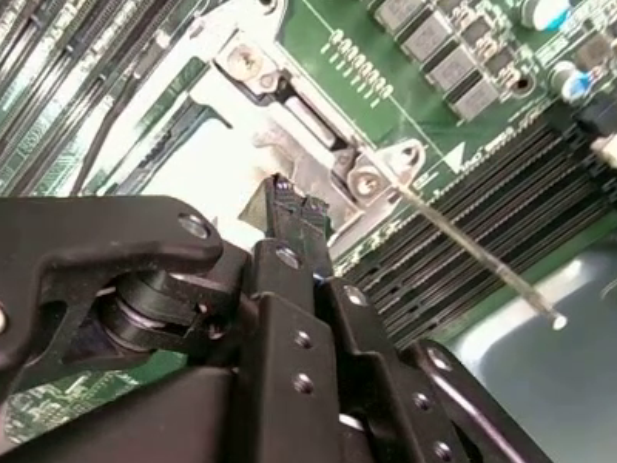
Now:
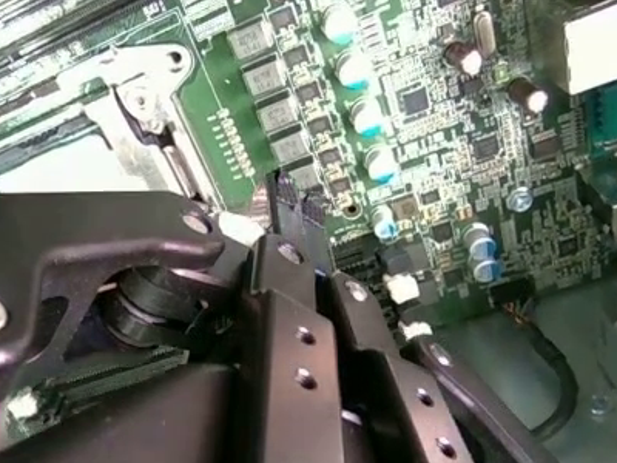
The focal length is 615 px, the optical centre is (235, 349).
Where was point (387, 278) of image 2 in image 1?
[601, 142]
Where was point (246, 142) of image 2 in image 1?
[372, 58]
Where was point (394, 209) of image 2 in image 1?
[576, 59]
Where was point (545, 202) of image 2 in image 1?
out of view
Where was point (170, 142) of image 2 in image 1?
[291, 93]
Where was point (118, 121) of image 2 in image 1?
[228, 93]
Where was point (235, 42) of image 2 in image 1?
out of view
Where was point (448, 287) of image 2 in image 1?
out of view
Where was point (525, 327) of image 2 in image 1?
out of view
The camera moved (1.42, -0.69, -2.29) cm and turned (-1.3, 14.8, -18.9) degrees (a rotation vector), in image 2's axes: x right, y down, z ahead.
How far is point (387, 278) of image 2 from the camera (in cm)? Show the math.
Same point in image 1: (601, 142)
Lens distortion: small
With the camera's turn undone = (601, 142) rotated by (1.3, -14.8, 18.9) degrees = (457, 243)
Parallax in x = 457 − 387 = 70 px
Pixels from centre = 457 − 235 = 222 px
Depth = (focal length × move right − pixels from centre × move ahead) ÷ parallax = (615 × 1.42 − 222 × (-2.29)) ÷ 70 = (873.3 − (-508.38)) ÷ 70 = 1381.68 ÷ 70 = 19.7 cm
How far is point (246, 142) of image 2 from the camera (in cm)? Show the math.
Same point in image 1: (372, 58)
Lens distortion: small
With the camera's turn undone = (372, 58) rotated by (1.3, -14.8, 18.9) degrees = (300, 86)
Parallax in y = 86 − 142 = -56 px
Pixels from centre = 86 − 349 = -263 px
Depth = (focal length × move down − pixels from centre × move ahead) ÷ parallax = (615 × (-0.69) − (-263) × (-2.29)) ÷ (-56) = (-424.35 − 602.27) ÷ (-56) = -1026.62 ÷ (-56) = 18.3 cm
